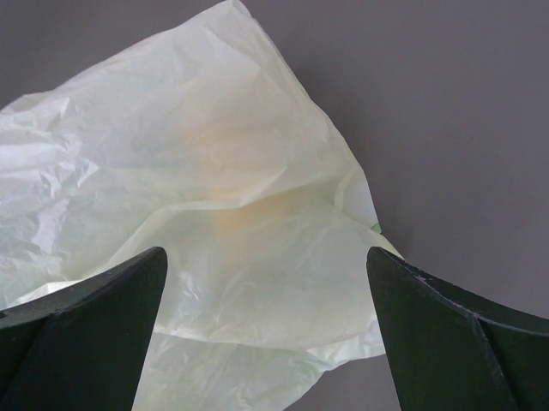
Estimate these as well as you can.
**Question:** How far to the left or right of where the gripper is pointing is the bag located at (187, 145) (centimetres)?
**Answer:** 5.8 centimetres to the left

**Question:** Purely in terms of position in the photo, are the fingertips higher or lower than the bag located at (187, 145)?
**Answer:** lower

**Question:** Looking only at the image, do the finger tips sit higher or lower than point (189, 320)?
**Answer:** higher

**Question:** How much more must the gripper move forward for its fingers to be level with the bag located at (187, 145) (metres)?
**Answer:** 0.107 metres

